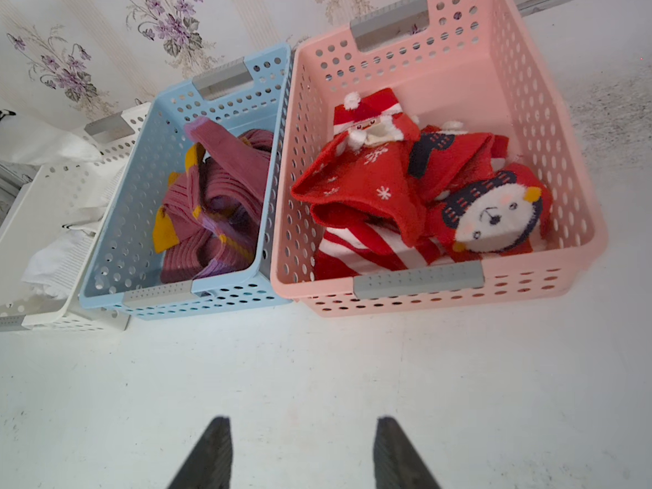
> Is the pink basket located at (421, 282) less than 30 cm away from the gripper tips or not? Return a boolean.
True
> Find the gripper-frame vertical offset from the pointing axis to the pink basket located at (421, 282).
4.5 cm down
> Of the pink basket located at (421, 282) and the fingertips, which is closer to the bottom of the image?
The fingertips
